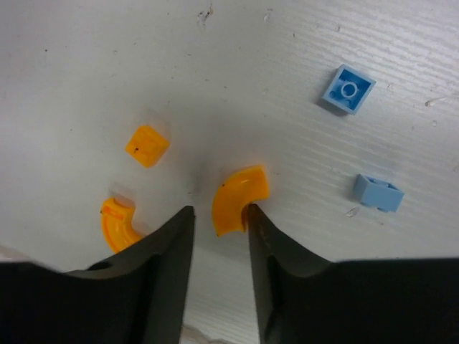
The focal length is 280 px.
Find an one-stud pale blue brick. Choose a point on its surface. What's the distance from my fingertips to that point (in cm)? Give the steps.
Where the fingertips would meet: at (220, 210), depth ~ 14.9 cm
One-stud pale blue brick: at (351, 86), depth ~ 12.0 cm
Forward = object depth - fingertip depth = 12.0 - 14.9 = -2.9 cm
Right of the fingertips ~ 5.7 cm
Down from the fingertips ~ -5.7 cm
Total distance = sqrt(forward**2 + right**2 + down**2) = sqrt((-2.9)**2 + 5.7**2 + (-5.7)**2) = 8.6 cm
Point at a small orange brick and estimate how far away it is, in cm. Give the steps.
Location: (147, 146)
Edge pixels: (133, 135), (160, 157)
Apparent size = sqrt((160 - 133)**2 + (157 - 135)**2) = 35 px
True size ~ 1.7 cm
Distance = focal length * true size / apparent size = 280 * 1.7 / 35 = 13.6 cm
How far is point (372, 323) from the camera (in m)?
0.029
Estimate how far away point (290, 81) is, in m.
0.133
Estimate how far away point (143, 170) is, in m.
0.158
